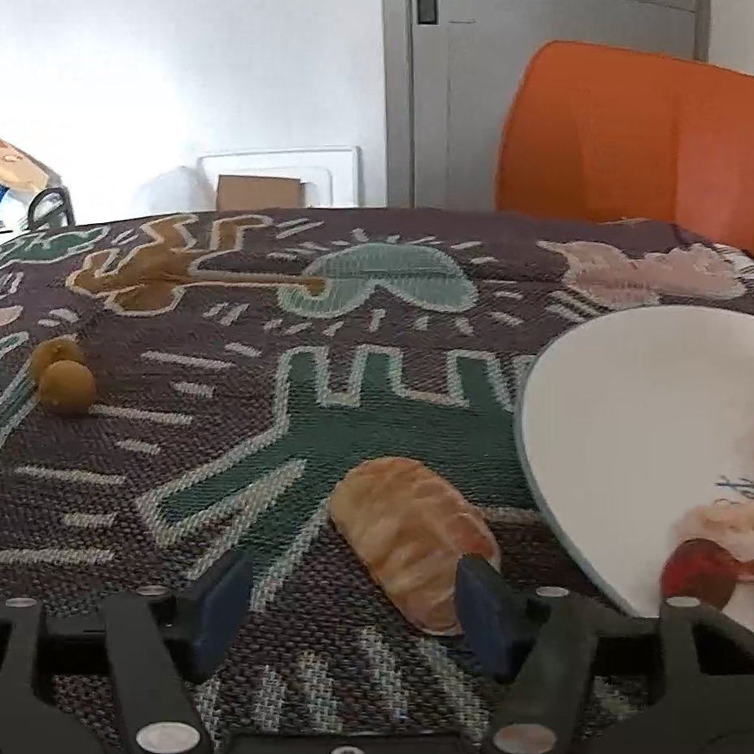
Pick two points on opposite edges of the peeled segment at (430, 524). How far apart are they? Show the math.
Actual size ~ 3.7 cm
Endpoints: (374, 581), (461, 494)
Apparent size = sqrt((461 - 374)**2 + (581 - 494)**2) = 123 px
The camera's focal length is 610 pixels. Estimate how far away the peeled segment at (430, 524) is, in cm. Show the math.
Distance = focal length * actual size / apparent size = 610 * 3.7 / 123 = 18.3 cm
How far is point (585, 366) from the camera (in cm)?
22.6
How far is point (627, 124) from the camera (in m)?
0.615
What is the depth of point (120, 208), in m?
1.738
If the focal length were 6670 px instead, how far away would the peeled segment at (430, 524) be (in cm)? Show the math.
Distance = focal length * actual size / apparent size = 6670 * 3.7 / 123 = 200.6 cm
